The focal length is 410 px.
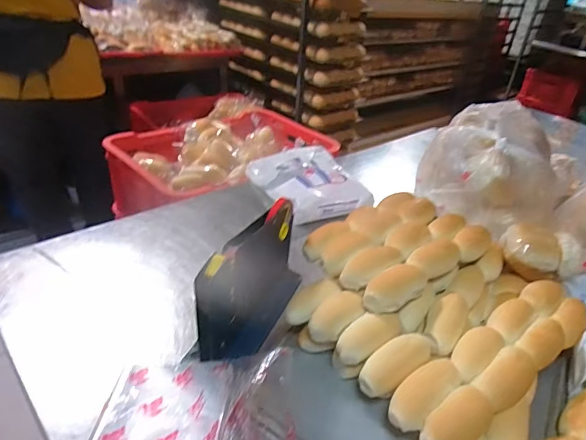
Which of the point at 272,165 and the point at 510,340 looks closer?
the point at 510,340

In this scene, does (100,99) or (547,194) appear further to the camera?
(100,99)

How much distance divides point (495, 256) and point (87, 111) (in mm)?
1360

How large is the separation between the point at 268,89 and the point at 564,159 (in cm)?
144.9

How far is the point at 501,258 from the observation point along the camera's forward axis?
610 millimetres

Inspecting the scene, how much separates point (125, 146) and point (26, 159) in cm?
53.7

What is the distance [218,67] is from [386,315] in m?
1.706

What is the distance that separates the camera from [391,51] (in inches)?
95.42

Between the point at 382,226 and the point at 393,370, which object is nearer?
the point at 393,370

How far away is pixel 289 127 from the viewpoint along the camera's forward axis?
121.8 cm

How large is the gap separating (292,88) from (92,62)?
33.70 inches

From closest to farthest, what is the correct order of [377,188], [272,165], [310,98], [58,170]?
[272,165], [377,188], [58,170], [310,98]

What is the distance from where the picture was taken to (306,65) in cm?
174.1

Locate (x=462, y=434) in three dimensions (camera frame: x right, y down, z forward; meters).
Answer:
(0.168, 0.212, 0.396)

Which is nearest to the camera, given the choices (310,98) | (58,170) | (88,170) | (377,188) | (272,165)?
(272,165)

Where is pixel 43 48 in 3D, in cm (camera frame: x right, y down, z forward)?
(-73.1, -50.6, 128.2)

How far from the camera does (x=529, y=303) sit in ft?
1.718

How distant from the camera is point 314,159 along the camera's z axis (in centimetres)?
93.2

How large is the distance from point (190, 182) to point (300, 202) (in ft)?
0.855

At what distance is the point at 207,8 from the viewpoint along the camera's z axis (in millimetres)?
2100

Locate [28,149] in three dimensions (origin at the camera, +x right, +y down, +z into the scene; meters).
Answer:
(-0.800, -0.215, 1.324)

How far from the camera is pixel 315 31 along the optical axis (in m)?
1.652

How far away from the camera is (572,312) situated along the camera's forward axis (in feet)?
1.722
